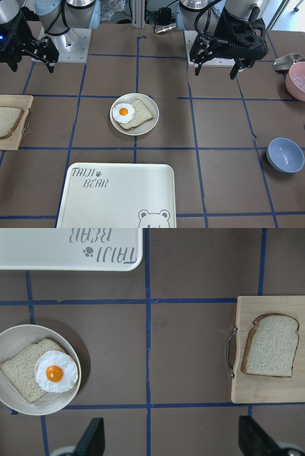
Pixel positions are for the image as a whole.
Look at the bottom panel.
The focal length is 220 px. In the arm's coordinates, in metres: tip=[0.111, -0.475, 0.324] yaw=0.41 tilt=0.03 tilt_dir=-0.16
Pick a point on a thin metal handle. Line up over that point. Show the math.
Thin metal handle: at (228, 352)
Where the gripper would land: (155, 349)
Error right in the picture ~ 0.162 m
Error up in the picture ~ -0.011 m
Picture right, in the arm's axes = (cos(yaw), sin(yaw)) = (cos(0.41), sin(0.41)) = (0.917, 0.399)
Picture up, in the arm's axes = (-sin(yaw), cos(yaw)) = (-0.399, 0.917)
Move = error right * picture right + error up * picture up = 0.162 * (0.917, 0.399) + (-0.011) * (-0.399, 0.917) = (0.153, 0.055) m
Goal = tip + move = (0.111, -0.475) + (0.153, 0.055) = (0.264, -0.420) m
Distance to move = sqrt(0.153**2 + 0.055**2) = 0.163 m
Lined up to begin with (within 0.02 m)? 0.163 >= 0.02, so no
